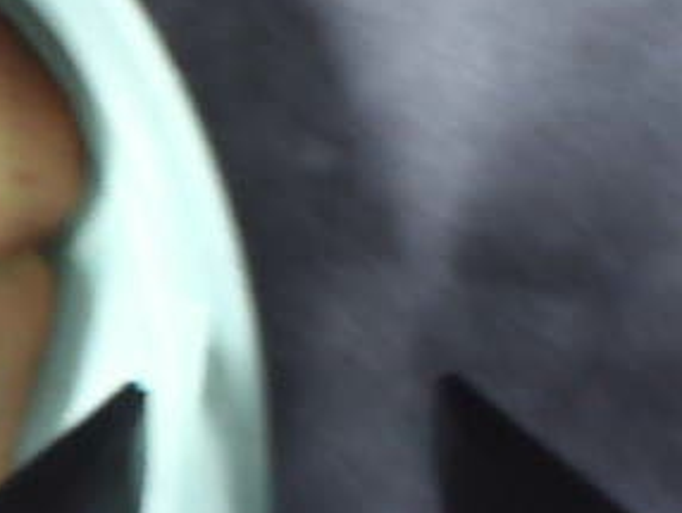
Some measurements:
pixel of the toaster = Not in frame
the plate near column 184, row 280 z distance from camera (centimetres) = 13.5
